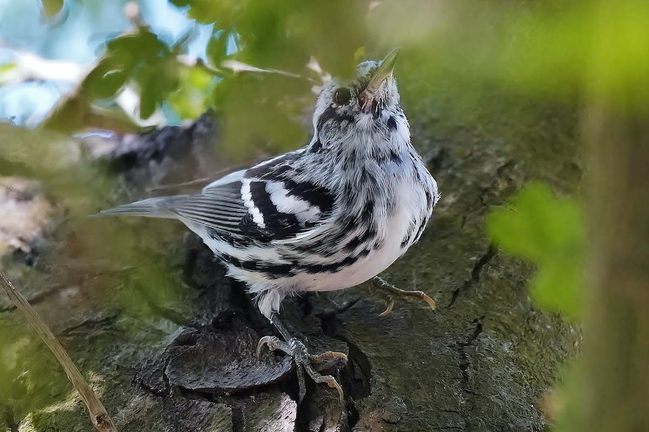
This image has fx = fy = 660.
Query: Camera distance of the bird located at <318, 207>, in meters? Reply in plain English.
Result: 0.153 m from the camera.
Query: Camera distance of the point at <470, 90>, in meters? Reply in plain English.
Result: 0.212 m from the camera.
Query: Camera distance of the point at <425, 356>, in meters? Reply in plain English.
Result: 0.149 m from the camera.
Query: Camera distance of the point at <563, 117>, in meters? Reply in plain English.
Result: 0.201 m from the camera.
